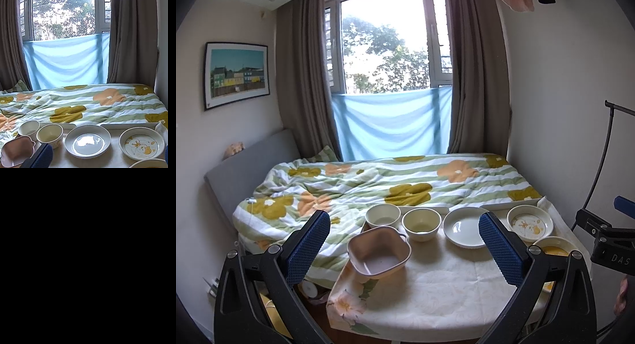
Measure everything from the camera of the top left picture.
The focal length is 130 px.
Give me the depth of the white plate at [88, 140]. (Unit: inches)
19.7 inches
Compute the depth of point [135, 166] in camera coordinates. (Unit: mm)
314 millimetres
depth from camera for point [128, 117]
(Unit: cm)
90.1 centimetres
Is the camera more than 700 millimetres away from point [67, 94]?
yes
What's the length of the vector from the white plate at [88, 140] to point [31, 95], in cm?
110.9 centimetres
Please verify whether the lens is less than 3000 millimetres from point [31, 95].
yes
